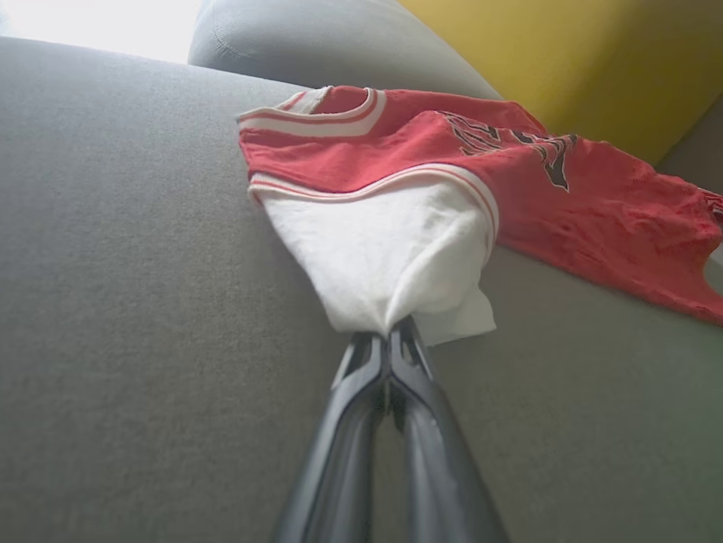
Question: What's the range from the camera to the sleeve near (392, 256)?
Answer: The photo places the sleeve near (392, 256) at a depth of 12.8 cm.

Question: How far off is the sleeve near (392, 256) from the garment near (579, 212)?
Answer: In the real scene, the garment near (579, 212) and the sleeve near (392, 256) are separated by 22.7 cm, point to point.

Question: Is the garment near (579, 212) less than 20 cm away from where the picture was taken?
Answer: Nope

